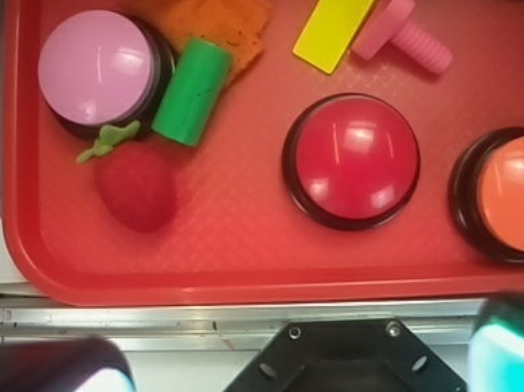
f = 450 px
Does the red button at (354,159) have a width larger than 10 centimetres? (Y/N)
N

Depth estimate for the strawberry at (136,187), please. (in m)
0.244 metres

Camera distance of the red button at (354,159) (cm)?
25.4 centimetres

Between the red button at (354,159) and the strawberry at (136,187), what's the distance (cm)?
12.3 centimetres

